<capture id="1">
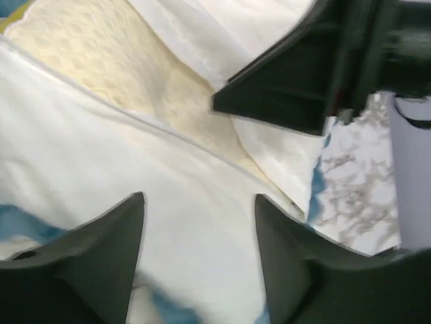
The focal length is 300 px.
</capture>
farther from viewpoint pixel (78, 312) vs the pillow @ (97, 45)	The pillow @ (97, 45)
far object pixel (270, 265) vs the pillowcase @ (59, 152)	The pillowcase @ (59, 152)
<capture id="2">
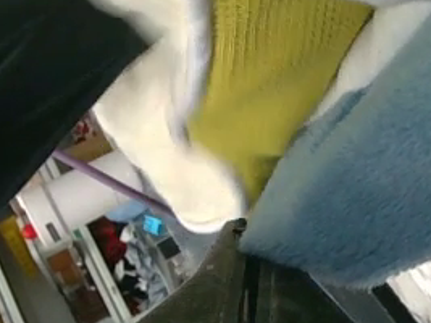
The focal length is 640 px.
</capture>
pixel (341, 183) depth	0.102 m
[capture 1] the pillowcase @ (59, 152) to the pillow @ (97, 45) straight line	0.088 m
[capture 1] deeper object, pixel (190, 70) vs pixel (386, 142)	Pixel (386, 142)
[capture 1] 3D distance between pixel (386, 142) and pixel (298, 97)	0.591 m
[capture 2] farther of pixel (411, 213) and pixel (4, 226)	Pixel (4, 226)
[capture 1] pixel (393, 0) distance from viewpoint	0.158 m
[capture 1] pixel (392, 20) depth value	0.162 m
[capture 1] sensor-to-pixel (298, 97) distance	0.193 m
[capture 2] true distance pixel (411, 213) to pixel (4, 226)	2.779 m
